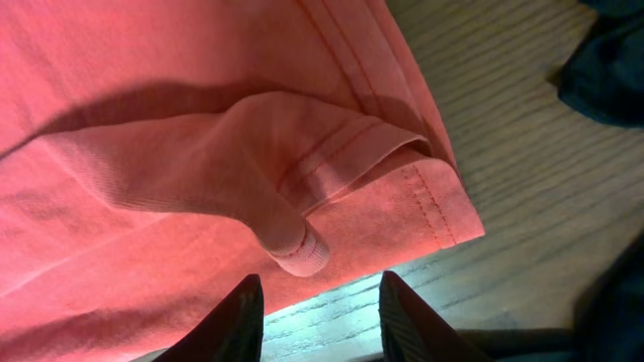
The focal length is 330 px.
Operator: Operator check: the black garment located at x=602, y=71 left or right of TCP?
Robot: Right.
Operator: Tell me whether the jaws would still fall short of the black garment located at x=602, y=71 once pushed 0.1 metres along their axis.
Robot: Nope.
